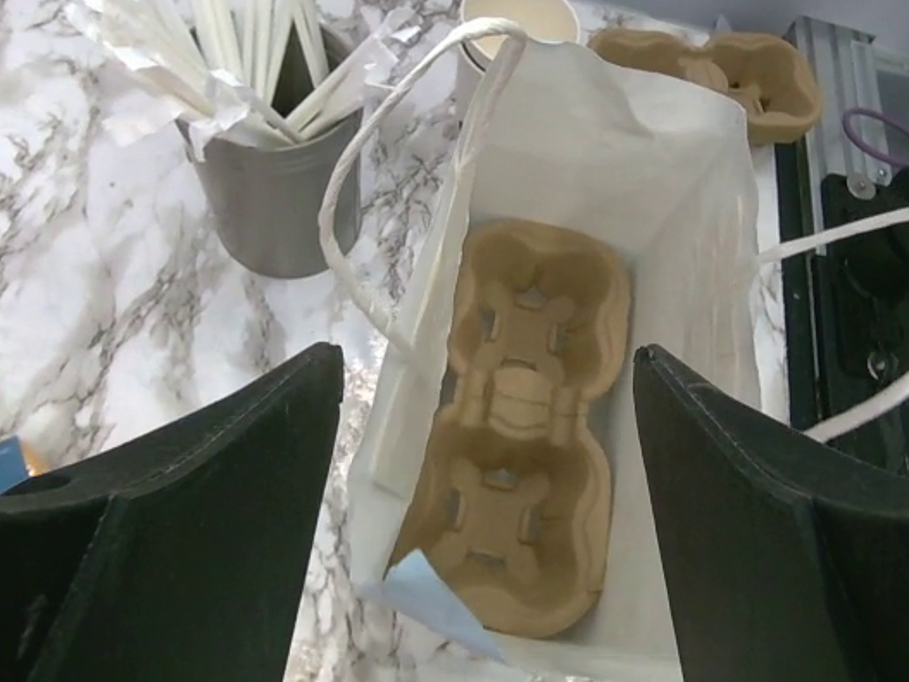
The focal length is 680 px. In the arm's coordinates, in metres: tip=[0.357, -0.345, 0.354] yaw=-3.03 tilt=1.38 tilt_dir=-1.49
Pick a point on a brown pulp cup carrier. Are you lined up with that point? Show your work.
Brown pulp cup carrier: pixel (507, 515)
Where the gripper would land, going straight down: (429, 522)
Gap right in the picture ≈ 0.043 m
Gap up in the picture ≈ 0.009 m
Picture right, in the arm's axes = (cos(yaw), sin(yaw)) = (cos(-3.03), sin(-3.03)) = (-0.994, -0.111)
Picture up, in the arm's axes = (-sin(yaw), cos(yaw)) = (0.111, -0.994)
Move = gap right × picture right + gap up × picture up = 0.043 × (-0.994, -0.111) + 0.009 × (0.111, -0.994) = (-0.042, -0.014) m
Goal = tip + move = (0.357, -0.345) + (-0.042, -0.014) = (0.315, -0.359) m
Distance to move = √((-0.042)² + (-0.014)²) = 0.044 m
Lined up (within 0.02 m)? 0.044 ≥ 0.02, so no
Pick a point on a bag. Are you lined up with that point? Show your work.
Bag: pixel (626, 157)
Where the gripper would land, going straight down: (429, 522)
Gap right in the picture ≈ 0.080 m
Gap up in the picture ≈ 0.156 m
Picture right, in the arm's axes = (cos(yaw), sin(yaw)) = (cos(-3.03), sin(-3.03)) = (-0.994, -0.111)
Picture up, in the arm's axes = (-sin(yaw), cos(yaw)) = (0.111, -0.994)
Move = gap right × picture right + gap up × picture up = 0.080 × (-0.994, -0.111) + 0.156 × (0.111, -0.994) = (-0.062, -0.164) m
Goal = tip + move = (0.357, -0.345) + (-0.062, -0.164) = (0.295, -0.509) m
Distance to move = √((-0.062)² + (-0.164)²) = 0.175 m
Lined up (within 0.02 m)? 0.175 ≥ 0.02, so no
